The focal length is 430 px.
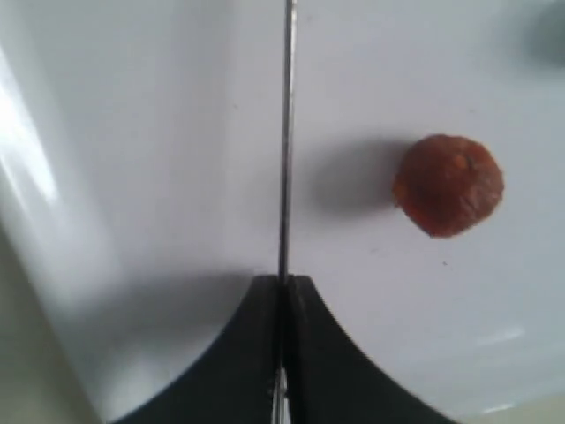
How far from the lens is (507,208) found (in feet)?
0.43

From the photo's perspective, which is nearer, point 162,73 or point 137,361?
point 162,73

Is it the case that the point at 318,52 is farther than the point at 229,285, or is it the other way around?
the point at 229,285

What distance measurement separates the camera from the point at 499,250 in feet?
0.45

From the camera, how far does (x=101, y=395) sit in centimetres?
13.1

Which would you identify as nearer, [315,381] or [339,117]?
[315,381]

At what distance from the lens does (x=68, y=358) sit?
13.0 cm

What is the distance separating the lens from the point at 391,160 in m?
0.12

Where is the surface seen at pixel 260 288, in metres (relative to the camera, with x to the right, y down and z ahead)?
(-0.005, 0.023, 0.106)

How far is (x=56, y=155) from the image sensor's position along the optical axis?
108mm

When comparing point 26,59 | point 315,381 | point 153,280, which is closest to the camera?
point 315,381

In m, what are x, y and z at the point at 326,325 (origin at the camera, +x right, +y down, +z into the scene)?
(0.009, 0.027, 0.089)

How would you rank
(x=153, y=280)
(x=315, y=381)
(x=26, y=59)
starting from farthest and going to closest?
(x=153, y=280) → (x=26, y=59) → (x=315, y=381)

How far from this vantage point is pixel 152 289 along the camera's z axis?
0.12 m

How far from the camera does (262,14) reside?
10.3 centimetres

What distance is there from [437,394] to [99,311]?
117 mm

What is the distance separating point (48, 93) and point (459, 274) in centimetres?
12.6

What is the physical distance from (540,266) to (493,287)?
0.054 ft

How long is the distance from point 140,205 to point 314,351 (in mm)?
62

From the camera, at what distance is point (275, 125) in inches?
4.44

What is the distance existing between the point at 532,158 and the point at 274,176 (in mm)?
75

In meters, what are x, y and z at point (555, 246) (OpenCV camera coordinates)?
(0.087, 0.017, 0.139)

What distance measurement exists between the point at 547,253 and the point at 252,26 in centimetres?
11.5
